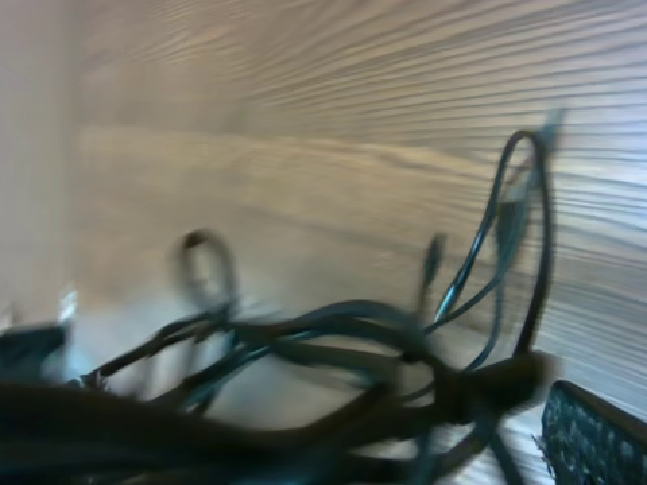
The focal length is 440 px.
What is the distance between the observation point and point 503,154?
0.920 feet

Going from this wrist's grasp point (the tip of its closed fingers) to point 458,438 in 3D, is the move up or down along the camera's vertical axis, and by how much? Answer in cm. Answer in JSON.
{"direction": "down", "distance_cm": 10.5}

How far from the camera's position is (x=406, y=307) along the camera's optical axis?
0.336 metres

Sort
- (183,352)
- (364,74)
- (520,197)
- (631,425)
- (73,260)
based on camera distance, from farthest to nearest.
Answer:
(73,260)
(183,352)
(364,74)
(520,197)
(631,425)

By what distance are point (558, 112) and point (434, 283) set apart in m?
0.138

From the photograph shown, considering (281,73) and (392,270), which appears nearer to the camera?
(392,270)

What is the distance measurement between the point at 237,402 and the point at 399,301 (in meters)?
0.256

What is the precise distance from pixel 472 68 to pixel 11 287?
0.833 meters

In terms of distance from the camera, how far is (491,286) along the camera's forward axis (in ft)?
0.950

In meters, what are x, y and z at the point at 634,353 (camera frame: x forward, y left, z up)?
(0.236, -0.172, -0.061)

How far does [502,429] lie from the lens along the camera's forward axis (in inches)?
11.34

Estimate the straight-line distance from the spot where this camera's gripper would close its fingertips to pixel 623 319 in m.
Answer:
0.219

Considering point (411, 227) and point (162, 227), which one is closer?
point (411, 227)

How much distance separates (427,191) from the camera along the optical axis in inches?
12.54

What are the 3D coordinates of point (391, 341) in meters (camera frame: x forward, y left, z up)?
(0.346, -0.054, -0.078)

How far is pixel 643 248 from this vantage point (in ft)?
0.758

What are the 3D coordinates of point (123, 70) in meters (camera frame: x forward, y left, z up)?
(0.662, 0.302, 0.260)

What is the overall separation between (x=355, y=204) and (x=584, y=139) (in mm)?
174

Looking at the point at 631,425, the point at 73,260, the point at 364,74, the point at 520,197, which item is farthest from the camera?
the point at 73,260

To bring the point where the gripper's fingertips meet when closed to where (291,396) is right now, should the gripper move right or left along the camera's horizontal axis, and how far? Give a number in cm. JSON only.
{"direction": "left", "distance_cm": 3.3}

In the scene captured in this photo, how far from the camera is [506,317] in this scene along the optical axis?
0.283 metres

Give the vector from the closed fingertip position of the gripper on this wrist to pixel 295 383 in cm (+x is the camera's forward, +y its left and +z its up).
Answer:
(32.9, 2.8, -10.2)

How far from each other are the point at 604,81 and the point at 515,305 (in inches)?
5.55

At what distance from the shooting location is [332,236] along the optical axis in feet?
1.261

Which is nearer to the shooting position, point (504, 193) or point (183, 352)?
point (504, 193)

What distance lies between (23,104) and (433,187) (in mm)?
749

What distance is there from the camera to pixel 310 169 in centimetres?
39.9
